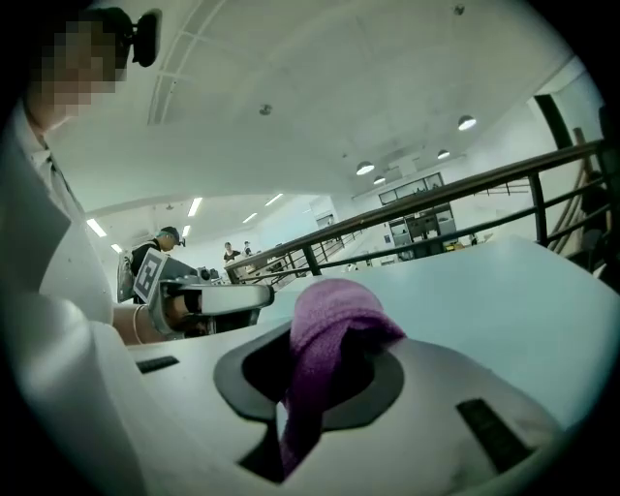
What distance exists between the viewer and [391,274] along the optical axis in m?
0.54

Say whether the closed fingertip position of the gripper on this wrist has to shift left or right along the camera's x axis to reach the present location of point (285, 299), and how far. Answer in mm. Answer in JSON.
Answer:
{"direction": "left", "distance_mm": 121}

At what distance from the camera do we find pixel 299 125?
264.4cm

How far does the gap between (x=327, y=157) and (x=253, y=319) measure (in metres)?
4.70

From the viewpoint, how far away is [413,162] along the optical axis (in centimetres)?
445.9

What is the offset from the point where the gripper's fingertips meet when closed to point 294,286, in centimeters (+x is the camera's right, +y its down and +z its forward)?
(-9.5, 20.5, 74.2)

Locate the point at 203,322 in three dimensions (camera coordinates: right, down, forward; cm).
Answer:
(-13.8, 10.2, 15.0)

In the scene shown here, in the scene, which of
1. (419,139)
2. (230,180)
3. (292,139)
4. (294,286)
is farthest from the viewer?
(419,139)

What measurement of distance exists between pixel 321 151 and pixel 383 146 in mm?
2256

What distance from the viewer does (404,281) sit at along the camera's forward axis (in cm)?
45.1

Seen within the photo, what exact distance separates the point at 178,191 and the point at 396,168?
6.60 m

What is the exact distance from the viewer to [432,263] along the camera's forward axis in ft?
1.52

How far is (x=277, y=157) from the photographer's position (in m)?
2.97

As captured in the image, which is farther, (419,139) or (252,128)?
(419,139)

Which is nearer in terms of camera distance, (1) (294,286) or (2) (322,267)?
(1) (294,286)

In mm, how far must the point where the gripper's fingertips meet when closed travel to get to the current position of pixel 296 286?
754

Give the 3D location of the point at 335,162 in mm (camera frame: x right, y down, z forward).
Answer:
(794, -2607, 4330)

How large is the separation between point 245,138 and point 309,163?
75.86 inches

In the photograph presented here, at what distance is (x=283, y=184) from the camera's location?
3.24 m

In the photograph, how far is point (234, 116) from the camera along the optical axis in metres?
1.92

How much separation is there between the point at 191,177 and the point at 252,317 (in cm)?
258.1

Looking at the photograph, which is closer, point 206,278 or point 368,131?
point 206,278

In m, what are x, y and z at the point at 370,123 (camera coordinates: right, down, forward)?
(1.555, -3.127, 3.030)

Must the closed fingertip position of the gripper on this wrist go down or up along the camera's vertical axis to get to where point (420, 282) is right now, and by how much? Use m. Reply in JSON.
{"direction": "down", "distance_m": 0.073}

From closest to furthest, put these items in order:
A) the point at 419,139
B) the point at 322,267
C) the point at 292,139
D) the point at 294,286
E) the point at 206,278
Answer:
1. the point at 206,278
2. the point at 294,286
3. the point at 322,267
4. the point at 292,139
5. the point at 419,139

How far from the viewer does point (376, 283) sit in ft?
1.72

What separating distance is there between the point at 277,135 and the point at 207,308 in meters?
3.58
